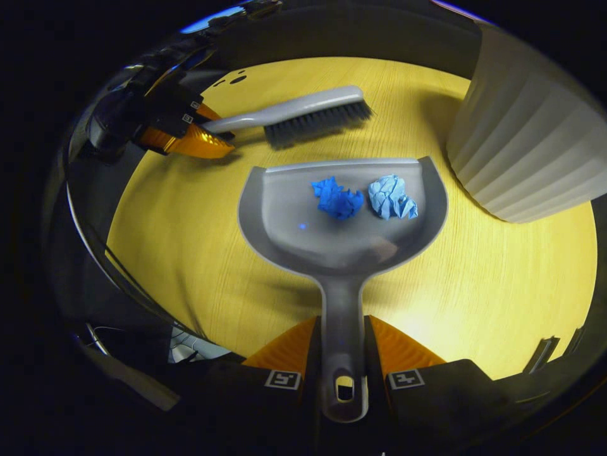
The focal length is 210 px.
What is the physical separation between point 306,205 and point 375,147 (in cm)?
12.6

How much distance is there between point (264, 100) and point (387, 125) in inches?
9.53

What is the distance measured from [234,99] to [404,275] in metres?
0.491

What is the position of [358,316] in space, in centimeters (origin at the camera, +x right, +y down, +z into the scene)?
(3.2, 6.3, 11.1)

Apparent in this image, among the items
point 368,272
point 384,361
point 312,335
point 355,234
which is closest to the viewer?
point 384,361

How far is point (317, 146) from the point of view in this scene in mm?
244

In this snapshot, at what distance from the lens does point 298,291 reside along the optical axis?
195 millimetres

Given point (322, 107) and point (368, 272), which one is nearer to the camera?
point (368, 272)

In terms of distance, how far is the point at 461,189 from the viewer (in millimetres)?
177

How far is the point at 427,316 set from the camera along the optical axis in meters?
0.152

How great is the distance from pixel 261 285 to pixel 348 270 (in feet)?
0.336

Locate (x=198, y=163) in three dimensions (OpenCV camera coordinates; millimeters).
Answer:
(-185, -124, 298)

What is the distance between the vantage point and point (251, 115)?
18.6cm

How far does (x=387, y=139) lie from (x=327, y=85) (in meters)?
0.198

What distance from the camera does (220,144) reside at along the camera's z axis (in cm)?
20.6

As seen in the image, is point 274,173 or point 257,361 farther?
point 274,173

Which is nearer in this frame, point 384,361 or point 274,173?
point 384,361

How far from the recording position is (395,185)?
17.2cm

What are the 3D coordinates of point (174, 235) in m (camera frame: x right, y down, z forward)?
(-0.203, 0.011, 0.267)

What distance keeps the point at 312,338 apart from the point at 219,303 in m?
0.157

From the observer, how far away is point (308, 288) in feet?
0.634

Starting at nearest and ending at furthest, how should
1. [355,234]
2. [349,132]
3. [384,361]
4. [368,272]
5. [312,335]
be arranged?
[384,361]
[312,335]
[368,272]
[355,234]
[349,132]

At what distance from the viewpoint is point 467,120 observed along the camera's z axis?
4.39 inches
